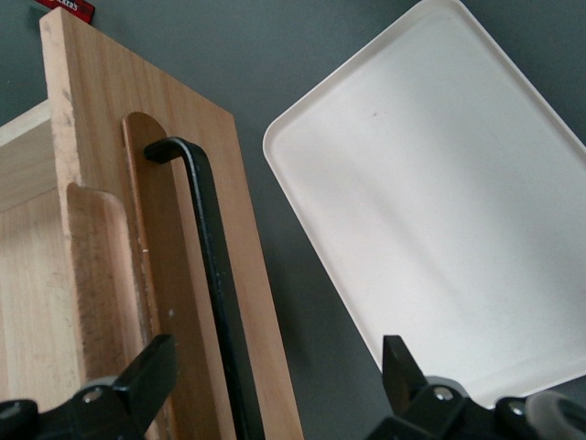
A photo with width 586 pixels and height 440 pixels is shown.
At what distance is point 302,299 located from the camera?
16.66 inches

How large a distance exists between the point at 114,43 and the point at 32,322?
25.3cm

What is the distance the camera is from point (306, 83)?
440 mm

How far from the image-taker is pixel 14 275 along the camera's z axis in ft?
1.04

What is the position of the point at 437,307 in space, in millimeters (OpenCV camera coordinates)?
(142, 89, 358)

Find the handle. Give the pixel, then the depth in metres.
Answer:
(213, 274), 0.159 metres

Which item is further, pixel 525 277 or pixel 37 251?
pixel 525 277

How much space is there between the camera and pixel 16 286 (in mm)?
313

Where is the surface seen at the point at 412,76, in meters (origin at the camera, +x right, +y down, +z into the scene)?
(0.126, -0.158, 0.384)

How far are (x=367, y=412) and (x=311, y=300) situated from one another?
13.4cm

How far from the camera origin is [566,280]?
31.4cm

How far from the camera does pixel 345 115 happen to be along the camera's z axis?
414mm

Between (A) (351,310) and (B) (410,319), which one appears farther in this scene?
(A) (351,310)

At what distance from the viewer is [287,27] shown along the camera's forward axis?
1.500ft

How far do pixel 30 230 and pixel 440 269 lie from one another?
1.278ft

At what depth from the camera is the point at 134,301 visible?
0.15 m

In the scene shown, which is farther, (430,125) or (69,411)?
(430,125)

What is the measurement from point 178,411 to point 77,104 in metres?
0.14
